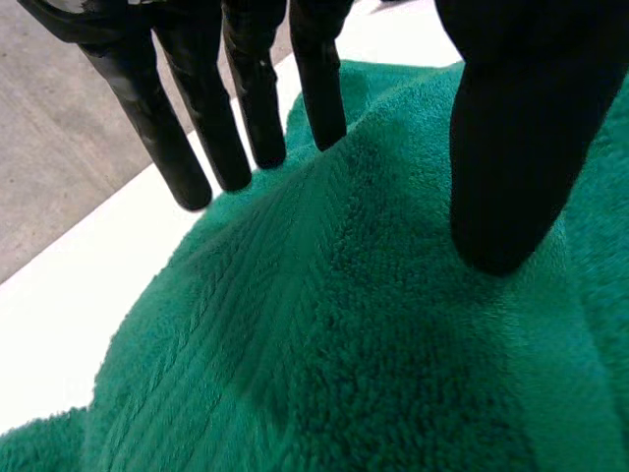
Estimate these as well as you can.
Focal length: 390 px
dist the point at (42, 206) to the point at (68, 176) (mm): 52
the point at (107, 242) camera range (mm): 384
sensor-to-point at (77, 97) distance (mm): 522
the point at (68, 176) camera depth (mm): 528
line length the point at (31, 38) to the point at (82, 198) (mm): 205
